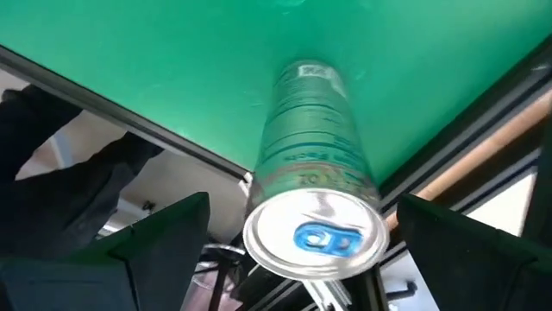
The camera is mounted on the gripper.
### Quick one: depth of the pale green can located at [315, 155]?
10.0 cm

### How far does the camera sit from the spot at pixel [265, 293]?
35.9 cm

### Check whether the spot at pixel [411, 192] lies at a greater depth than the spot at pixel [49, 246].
No

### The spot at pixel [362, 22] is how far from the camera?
17.8 cm

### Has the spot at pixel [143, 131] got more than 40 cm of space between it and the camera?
No

